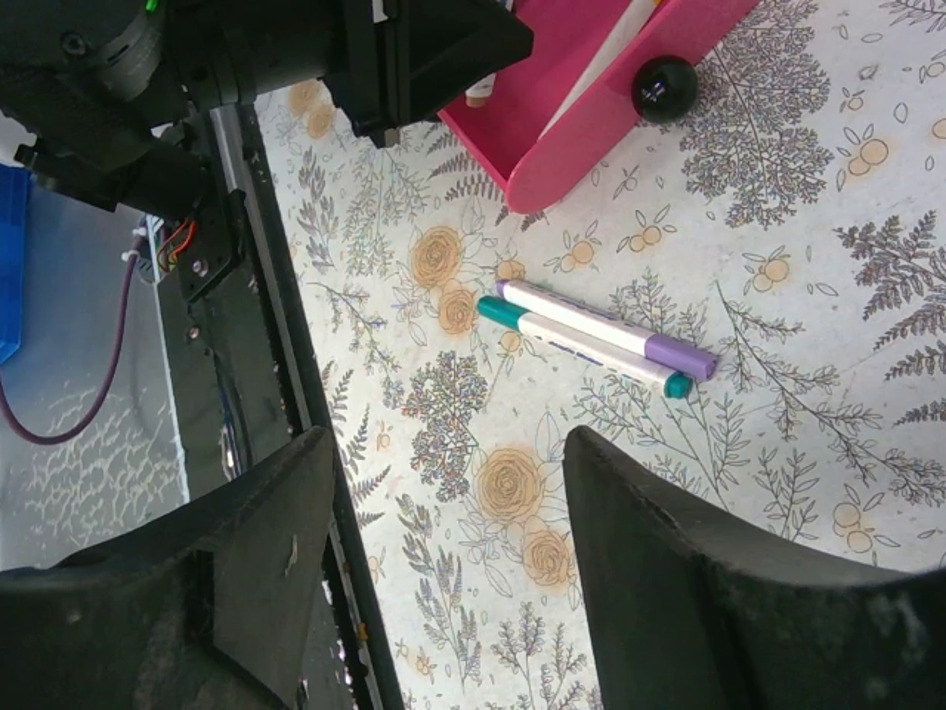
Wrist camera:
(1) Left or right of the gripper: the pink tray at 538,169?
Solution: right
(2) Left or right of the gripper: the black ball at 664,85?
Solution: right
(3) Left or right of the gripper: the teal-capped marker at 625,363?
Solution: right
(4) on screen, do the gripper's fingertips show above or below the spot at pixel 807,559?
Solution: above
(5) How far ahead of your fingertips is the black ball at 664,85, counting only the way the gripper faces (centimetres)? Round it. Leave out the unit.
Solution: 20
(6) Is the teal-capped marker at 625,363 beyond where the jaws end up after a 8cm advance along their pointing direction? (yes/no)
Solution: yes
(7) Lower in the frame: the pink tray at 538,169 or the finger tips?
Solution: the finger tips
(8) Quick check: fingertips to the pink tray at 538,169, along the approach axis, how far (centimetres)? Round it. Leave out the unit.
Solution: 20
